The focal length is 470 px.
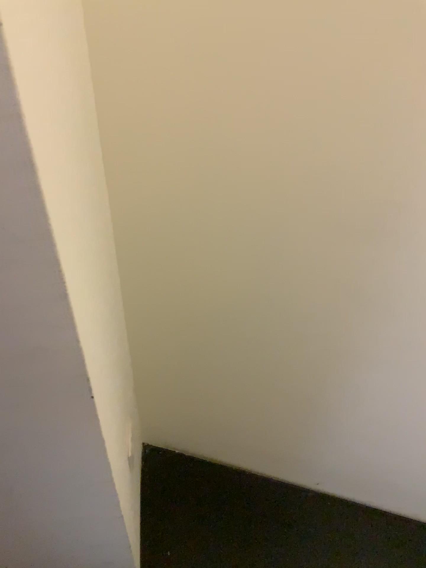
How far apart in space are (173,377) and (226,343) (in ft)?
0.76

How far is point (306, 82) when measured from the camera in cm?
64

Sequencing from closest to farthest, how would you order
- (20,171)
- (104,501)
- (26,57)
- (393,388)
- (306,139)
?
1. (26,57)
2. (20,171)
3. (306,139)
4. (104,501)
5. (393,388)

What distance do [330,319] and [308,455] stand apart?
55 centimetres

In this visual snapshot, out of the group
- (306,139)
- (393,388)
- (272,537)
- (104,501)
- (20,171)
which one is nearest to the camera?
(20,171)

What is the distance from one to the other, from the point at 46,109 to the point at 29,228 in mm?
107

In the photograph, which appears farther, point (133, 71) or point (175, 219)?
point (175, 219)

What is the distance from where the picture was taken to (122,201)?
0.88 m

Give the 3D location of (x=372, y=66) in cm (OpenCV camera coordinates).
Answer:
(20, -27, 60)

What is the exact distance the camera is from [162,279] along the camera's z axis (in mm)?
984

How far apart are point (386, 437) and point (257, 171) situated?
757 mm

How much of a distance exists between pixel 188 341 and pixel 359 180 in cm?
56

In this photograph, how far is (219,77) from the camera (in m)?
0.67

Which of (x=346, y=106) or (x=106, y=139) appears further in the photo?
(x=106, y=139)

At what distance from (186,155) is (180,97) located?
10cm

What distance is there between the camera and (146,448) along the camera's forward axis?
1.50m

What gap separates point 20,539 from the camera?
935 mm

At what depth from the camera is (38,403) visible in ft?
2.02

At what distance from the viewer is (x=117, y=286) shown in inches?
39.6

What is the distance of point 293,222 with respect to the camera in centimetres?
80

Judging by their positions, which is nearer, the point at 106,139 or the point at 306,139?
the point at 306,139

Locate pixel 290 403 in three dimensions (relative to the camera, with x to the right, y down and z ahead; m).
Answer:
(0.19, 0.31, 1.16)

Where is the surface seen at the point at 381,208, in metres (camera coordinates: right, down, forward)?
(0.26, -0.11, 0.73)
